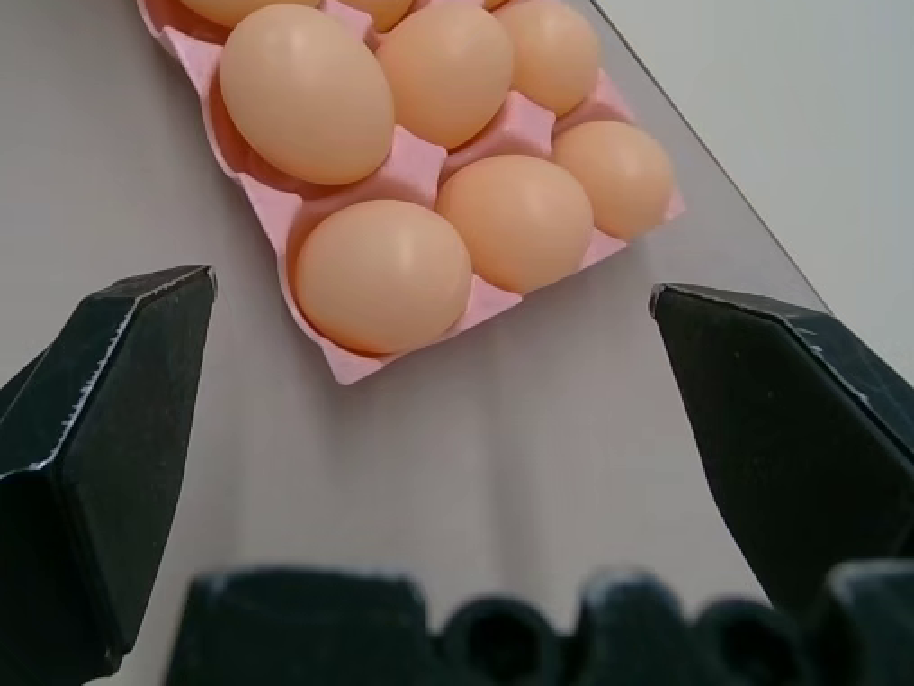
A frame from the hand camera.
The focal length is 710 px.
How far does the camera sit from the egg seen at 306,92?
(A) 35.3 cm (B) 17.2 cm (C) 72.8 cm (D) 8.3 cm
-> (B)
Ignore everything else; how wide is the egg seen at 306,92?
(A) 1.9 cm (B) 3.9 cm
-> (B)
